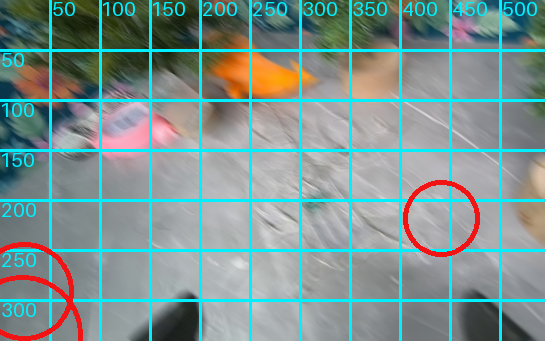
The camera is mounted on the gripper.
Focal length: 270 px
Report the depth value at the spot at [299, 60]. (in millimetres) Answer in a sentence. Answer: It's roughly 572 millimeters from the lens.
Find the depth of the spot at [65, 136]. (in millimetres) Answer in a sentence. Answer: The camera is 553 millimeters from the spot at [65, 136].
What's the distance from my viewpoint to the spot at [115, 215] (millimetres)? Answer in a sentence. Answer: Its depth is about 443 millimeters.
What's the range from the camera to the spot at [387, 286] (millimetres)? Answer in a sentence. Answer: Its depth is about 259 millimeters.
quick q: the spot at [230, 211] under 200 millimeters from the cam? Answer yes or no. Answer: no
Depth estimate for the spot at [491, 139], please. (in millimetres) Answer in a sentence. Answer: It's about 313 millimeters away.
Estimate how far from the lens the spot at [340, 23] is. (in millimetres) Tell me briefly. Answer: Roughly 315 millimeters.
